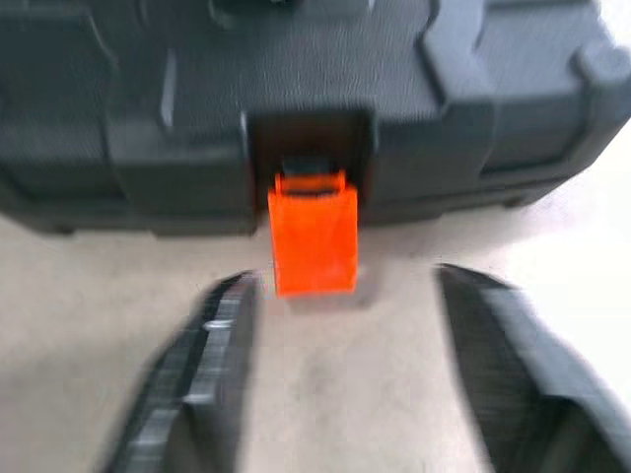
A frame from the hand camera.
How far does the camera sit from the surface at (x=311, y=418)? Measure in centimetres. Approx. 12.5 centimetres
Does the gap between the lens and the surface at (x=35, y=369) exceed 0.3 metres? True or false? False
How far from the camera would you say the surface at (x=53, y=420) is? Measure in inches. Approx. 4.9 inches
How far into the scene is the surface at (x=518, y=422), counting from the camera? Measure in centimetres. Approx. 6.4 centimetres
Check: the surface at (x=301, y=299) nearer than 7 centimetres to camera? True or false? False
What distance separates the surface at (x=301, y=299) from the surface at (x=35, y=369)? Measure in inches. Approx. 3.6 inches
